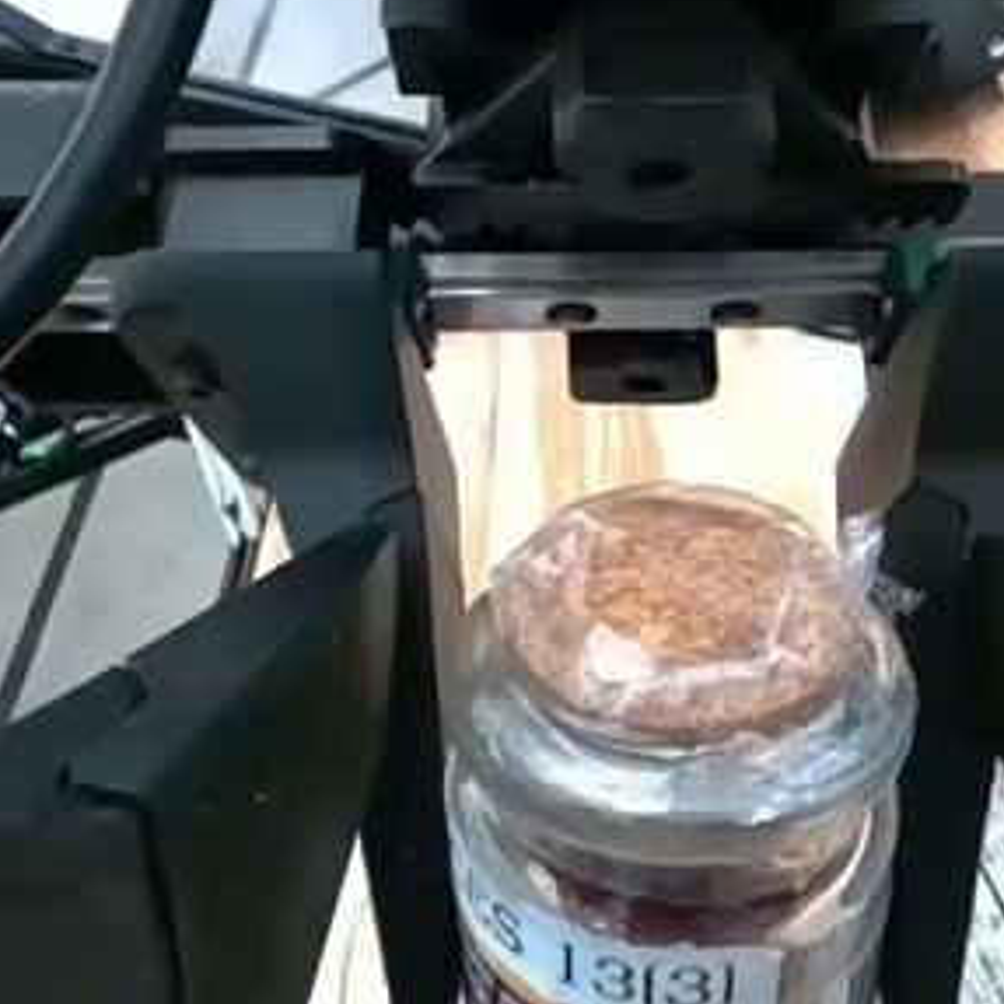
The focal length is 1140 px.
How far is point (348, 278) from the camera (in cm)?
11.2
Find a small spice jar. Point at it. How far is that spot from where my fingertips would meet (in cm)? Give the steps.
Where the fingertips would meet: pixel (697, 578), depth ≈ 10.9 cm
Small spice jar: pixel (680, 725), depth ≈ 8.2 cm
Forward = object depth - fingertip depth = 8.2 - 10.9 = -2.7 cm
Right of the fingertips ≈ -0.4 cm
Down from the fingertips ≈ 0.6 cm
Total distance = √(forward² + right² + down²) = √((-2.7)² + (-0.4)² + 0.6²) = 2.8 cm
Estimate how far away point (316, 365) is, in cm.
11.5
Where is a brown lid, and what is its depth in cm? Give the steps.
Position in the image: (673, 610)
Opposite edges: (502, 615), (851, 615)
Apparent size = 851 - 502 = 349 px
Actual size ≈ 2.8 cm
Distance from the camera = focal length · actual size / apparent size = 1140 · 2.8 / 349 = 9.1 cm
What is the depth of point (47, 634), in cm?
211.4
